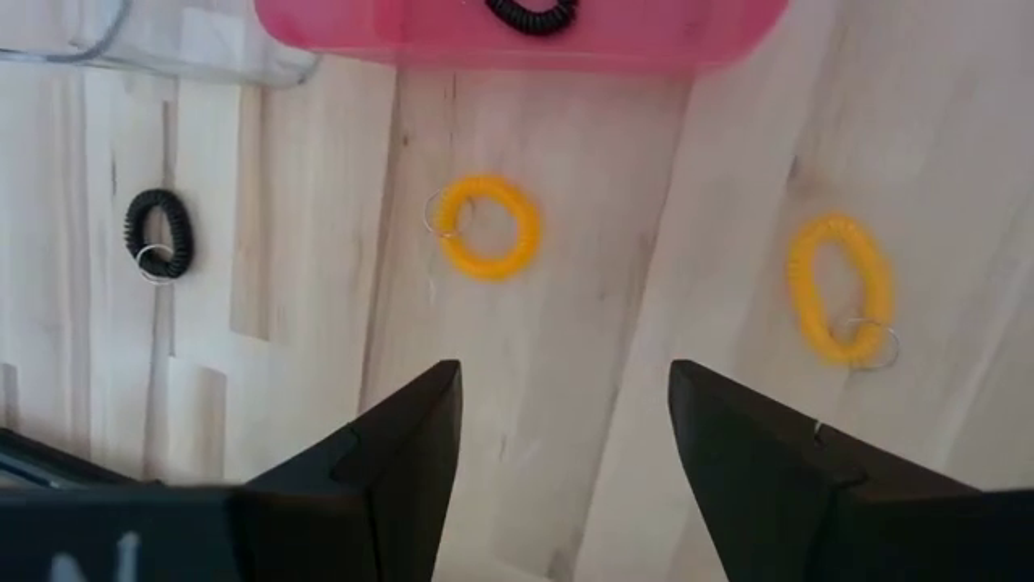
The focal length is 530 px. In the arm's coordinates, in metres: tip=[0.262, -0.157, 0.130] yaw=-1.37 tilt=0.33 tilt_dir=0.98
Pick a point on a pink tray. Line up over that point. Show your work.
Pink tray: at (630, 34)
Going straight down, the gripper lands at: (616, 302)
Gap right in the image ≈ 0.005 m
Gap up in the image ≈ 0.118 m
Image right, in the arm's axes = (cos(yaw), sin(yaw)) = (cos(-1.37), sin(-1.37)) = (0.199, -0.980)
Image up, in the arm's axes = (-sin(yaw), cos(yaw)) = (0.980, 0.199)
Move = gap right · image right + gap up · image up = 0.005 · (0.199, -0.980) + 0.118 · (0.980, 0.199) = (0.117, 0.019) m
New position = tip + move = (0.262, -0.157) + (0.117, 0.019) = (0.379, -0.138) m
Length of the move = √(0.117² + 0.019²) = 0.119 m
Lined up to begin with (within 0.02 m)? 0.119 ≥ 0.02, so no
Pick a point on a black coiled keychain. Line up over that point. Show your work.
Black coiled keychain: at (543, 29)
Going straight down, the gripper lands at: (616, 302)
Gap right in the image ≈ -0.032 m
Gap up in the image ≈ 0.122 m
Image right, in the arm's axes = (cos(yaw), sin(yaw)) = (cos(-1.37), sin(-1.37)) = (0.199, -0.980)
Image up, in the arm's axes = (-sin(yaw), cos(yaw)) = (0.980, 0.199)
Move = gap right · image right + gap up · image up = -0.032 · (0.199, -0.980) + 0.122 · (0.980, 0.199) = (0.113, 0.056) m
New position = tip + move = (0.262, -0.157) + (0.113, 0.056) = (0.375, -0.101) m
Length of the move = √(0.113² + 0.056²) = 0.126 m
Lined up to begin with (within 0.02 m)? 0.126 ≥ 0.02, so no
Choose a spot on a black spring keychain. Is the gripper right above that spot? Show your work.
Black spring keychain: at (163, 269)
Going straight down, the gripper lands at: (616, 302)
Gap right in the image ≈ -0.269 m
Gap up in the image ≈ 0.014 m
Image right, in the arm's axes = (cos(yaw), sin(yaw)) = (cos(-1.37), sin(-1.37)) = (0.199, -0.980)
Image up, in the arm's axes = (-sin(yaw), cos(yaw)) = (0.980, 0.199)
Move = gap right · image right + gap up · image up = -0.269 · (0.199, -0.980) + 0.014 · (0.980, 0.199) = (-0.040, 0.266) m
New position = tip + move = (0.262, -0.157) + (-0.040, 0.266) = (0.222, 0.109) m
Length of the move = √((-0.040)² + 0.266²) = 0.269 m
Lined up (within 0.02 m)? 0.269 ≥ 0.02, so no
